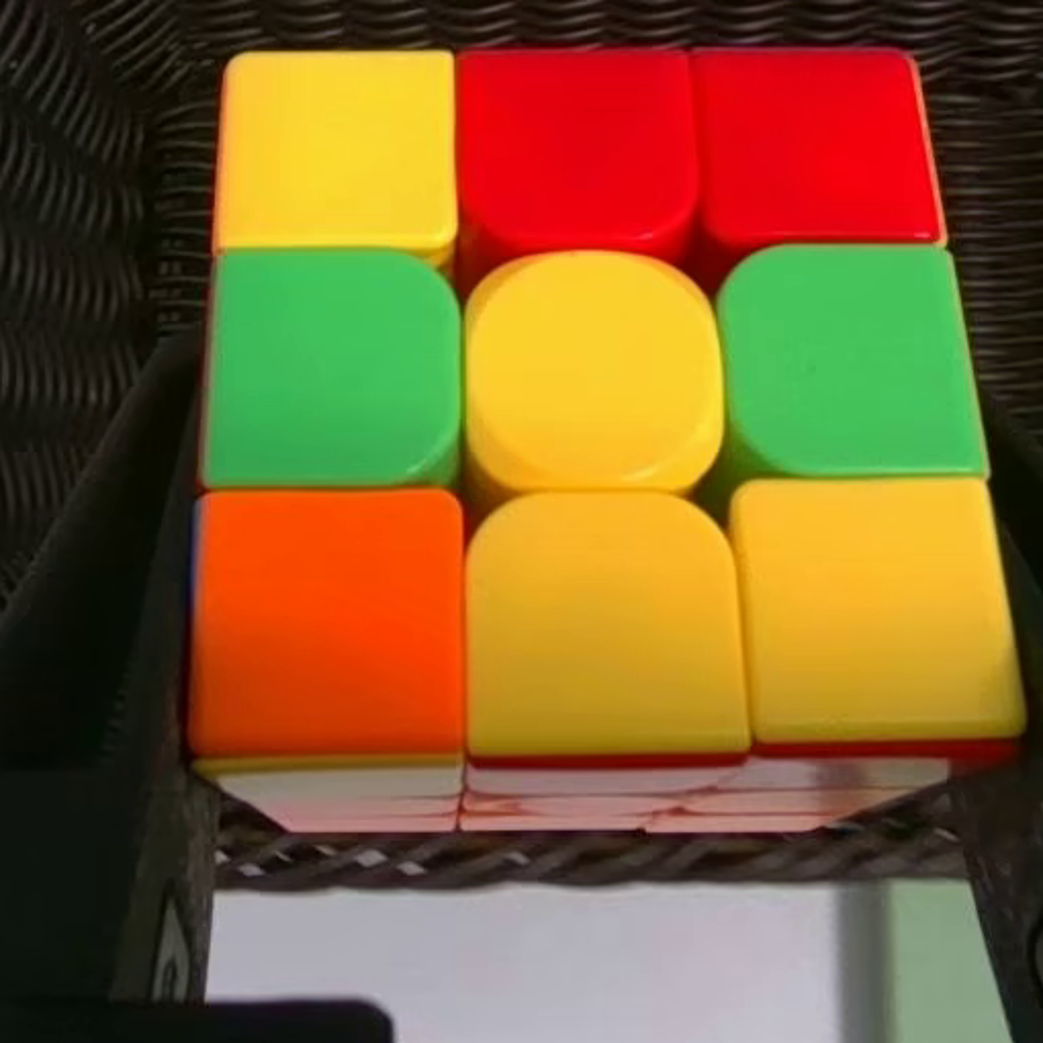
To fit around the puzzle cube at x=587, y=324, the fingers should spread 1.9cm.
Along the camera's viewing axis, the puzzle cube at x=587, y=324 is 10.1cm out.
